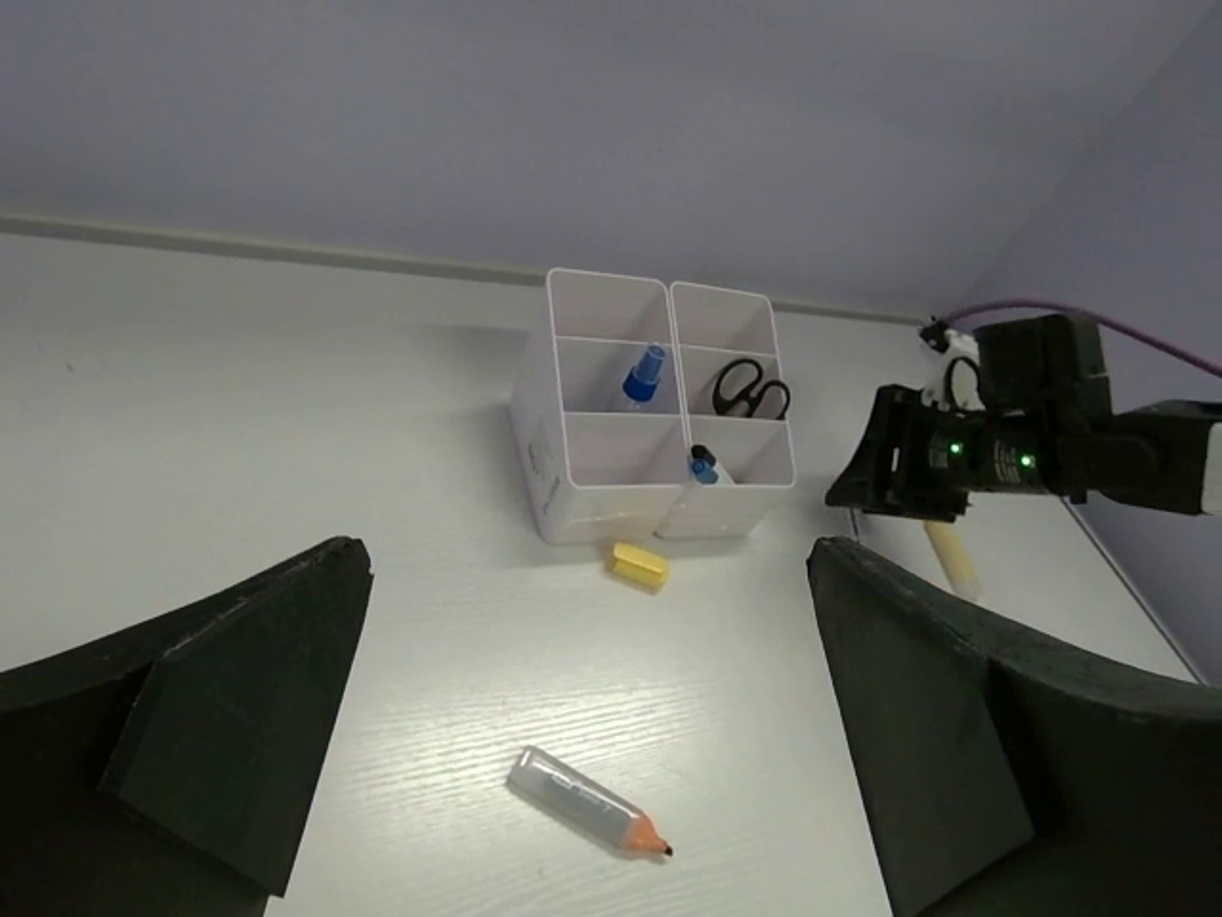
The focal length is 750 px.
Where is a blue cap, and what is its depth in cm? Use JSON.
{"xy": [642, 377], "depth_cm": 51.2}
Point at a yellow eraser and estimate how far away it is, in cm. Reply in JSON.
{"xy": [638, 564], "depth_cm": 53.0}
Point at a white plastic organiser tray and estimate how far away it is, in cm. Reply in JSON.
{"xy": [596, 310], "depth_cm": 56.1}
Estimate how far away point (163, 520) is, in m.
0.441
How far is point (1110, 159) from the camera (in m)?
0.821
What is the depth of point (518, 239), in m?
0.712
